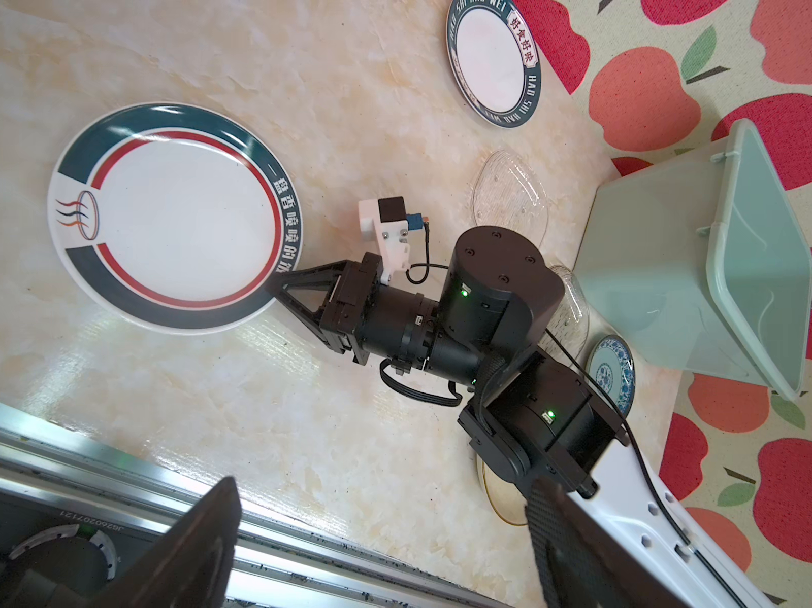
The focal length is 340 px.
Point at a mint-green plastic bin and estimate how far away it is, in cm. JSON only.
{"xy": [692, 271], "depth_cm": 41.1}
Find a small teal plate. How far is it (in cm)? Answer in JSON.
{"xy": [611, 359], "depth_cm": 61.2}
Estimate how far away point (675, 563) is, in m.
0.197
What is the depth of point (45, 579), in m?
0.211
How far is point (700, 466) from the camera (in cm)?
70.1
